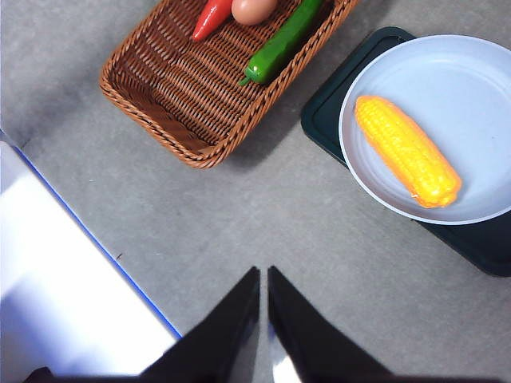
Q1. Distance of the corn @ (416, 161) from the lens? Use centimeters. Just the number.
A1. 33.0

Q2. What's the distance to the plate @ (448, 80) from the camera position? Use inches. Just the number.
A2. 15.2

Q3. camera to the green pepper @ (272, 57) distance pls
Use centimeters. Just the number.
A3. 39.8

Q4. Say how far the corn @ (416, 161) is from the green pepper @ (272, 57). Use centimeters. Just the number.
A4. 18.9

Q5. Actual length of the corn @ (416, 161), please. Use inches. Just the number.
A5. 5.3

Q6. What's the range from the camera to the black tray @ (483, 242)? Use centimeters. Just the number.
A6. 34.4

